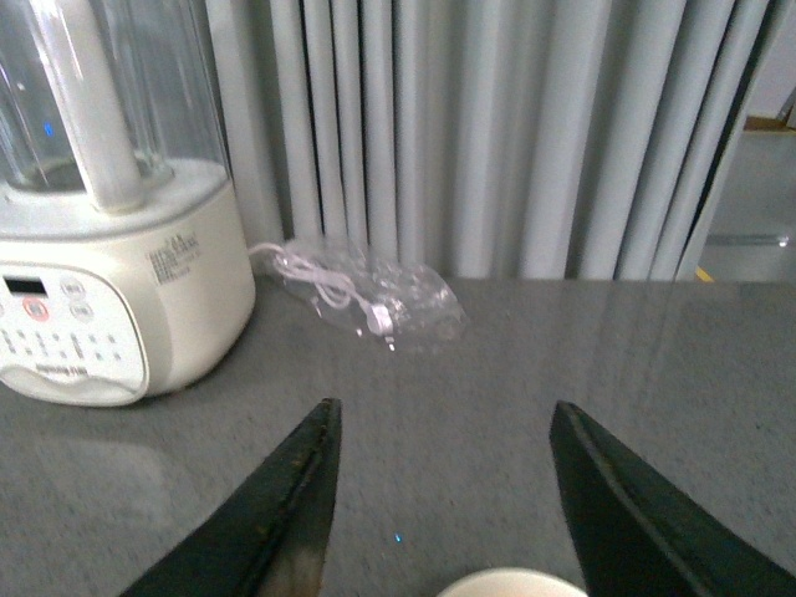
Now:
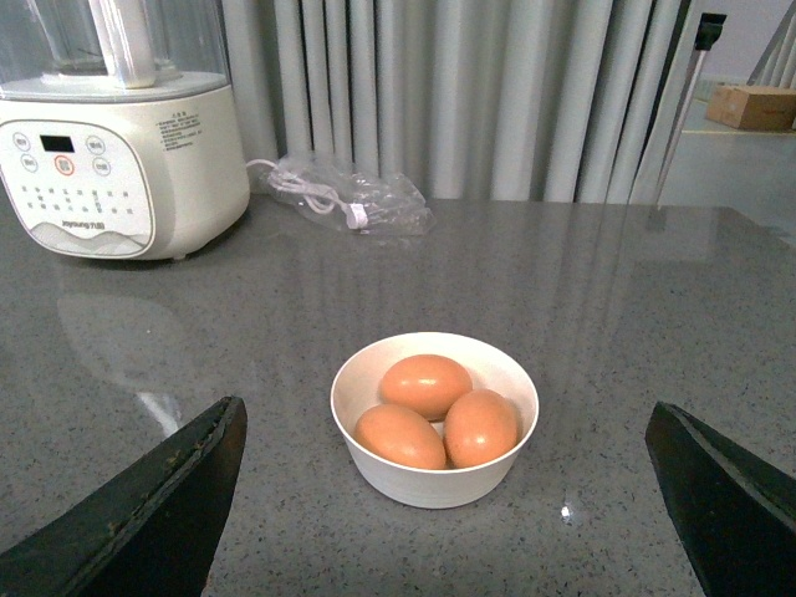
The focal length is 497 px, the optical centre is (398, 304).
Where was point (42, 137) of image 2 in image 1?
[8, 280]
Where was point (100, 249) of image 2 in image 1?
[83, 395]
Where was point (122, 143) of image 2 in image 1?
[106, 286]
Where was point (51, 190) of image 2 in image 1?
[21, 335]
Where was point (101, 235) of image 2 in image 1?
[84, 382]
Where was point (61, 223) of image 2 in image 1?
[35, 368]
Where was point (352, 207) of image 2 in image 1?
[375, 310]
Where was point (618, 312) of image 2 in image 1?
[703, 464]
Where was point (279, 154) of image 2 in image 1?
[285, 234]
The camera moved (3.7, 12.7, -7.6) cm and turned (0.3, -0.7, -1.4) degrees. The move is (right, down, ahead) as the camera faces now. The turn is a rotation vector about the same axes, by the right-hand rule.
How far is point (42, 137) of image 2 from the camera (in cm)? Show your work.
Match in image 1: (8, 280)
Lens distortion: small
Corrected for the turn = (8, 280) rotated by (-0.3, 0.7, 1.4) degrees = (18, 273)
Disparity in y = 273 − 137 = 136 px
Pixels from centre = 273 − 304 = -31 px
Depth = (focal length × move down − pixels from centre × move ahead) / disparity = (497 × 12.7 − (-31) × (-7.6)) / 136 = (6311.9 − 235.6) / 136 = 6076.3 / 136 = 44.7 cm
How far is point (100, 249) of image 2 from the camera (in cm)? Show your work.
Match in image 1: (83, 395)
Lens distortion: small
Corrected for the turn = (83, 395) rotated by (-0.3, 0.7, 1.4) degrees = (89, 389)
Disparity in y = 389 − 249 = 140 px
Pixels from centre = 389 − 304 = 85 px
Depth = (focal length × move down − pixels from centre × move ahead) / disparity = (497 × 12.7 − 85 × (-7.6)) / 140 = (6311.9 − (-646)) / 140 = 6957.9 / 140 = 49.7 cm
